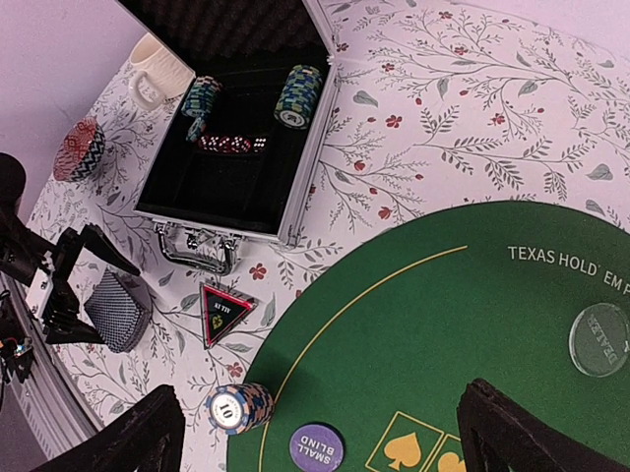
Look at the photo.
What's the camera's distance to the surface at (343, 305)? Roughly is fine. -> 28 cm from the camera.
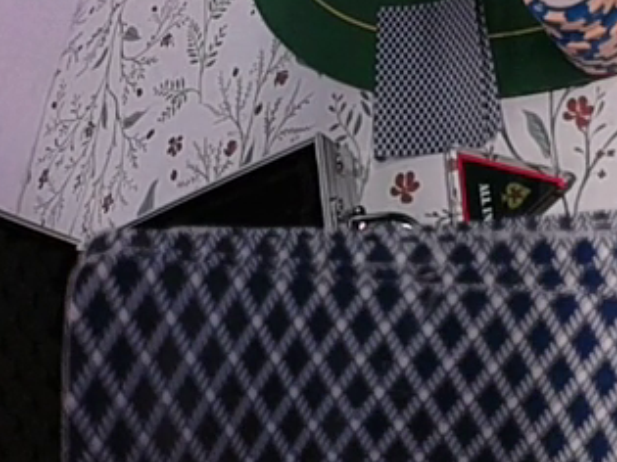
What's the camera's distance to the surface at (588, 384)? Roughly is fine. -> 5 cm from the camera.
